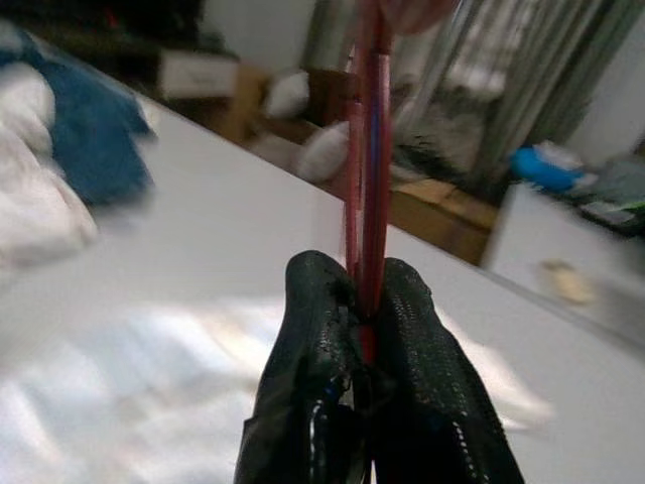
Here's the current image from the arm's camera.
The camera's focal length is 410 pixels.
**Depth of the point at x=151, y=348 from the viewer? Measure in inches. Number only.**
15

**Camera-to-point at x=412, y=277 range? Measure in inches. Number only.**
3

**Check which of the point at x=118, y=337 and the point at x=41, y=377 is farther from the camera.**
point at x=118, y=337

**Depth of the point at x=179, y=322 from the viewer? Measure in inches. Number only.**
16

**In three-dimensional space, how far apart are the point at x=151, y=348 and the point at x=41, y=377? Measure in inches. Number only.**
3

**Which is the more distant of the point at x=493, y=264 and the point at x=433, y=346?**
point at x=493, y=264

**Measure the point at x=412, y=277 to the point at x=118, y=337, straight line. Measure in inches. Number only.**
14

